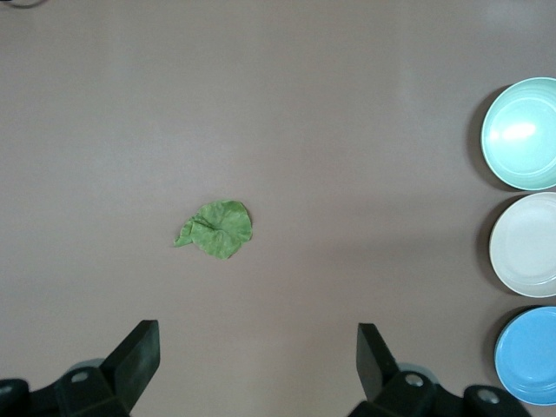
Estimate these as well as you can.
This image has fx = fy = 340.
How far away does the spot at (128, 156) sit from the point where this was shot? Measure in meters.
0.620 meters.
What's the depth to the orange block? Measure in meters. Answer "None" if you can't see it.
None
Please determine how far apart the spot at (146, 154) and the spot at (168, 188) are. Measure in meters.
0.074 meters.
Any mint plate in view?
Yes.
